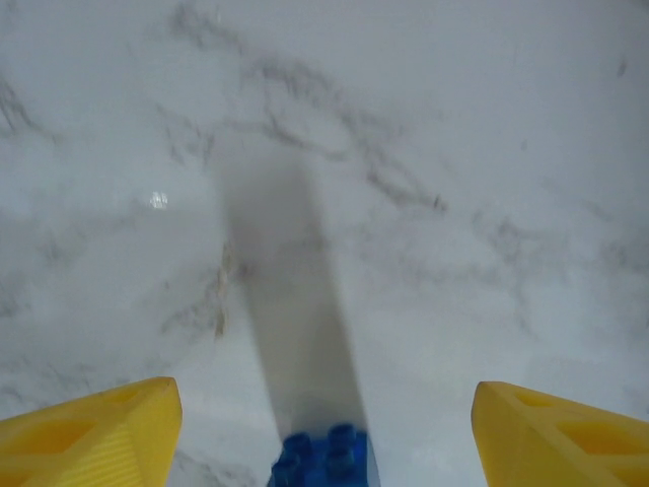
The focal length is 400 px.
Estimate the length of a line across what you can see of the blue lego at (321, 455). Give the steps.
True size: about 2.9 cm
Edge pixels: (280, 455), (367, 455)
Size in the image = 367 - 280 = 87 px
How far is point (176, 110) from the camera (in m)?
0.150
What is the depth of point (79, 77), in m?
0.155
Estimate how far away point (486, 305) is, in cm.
13.7
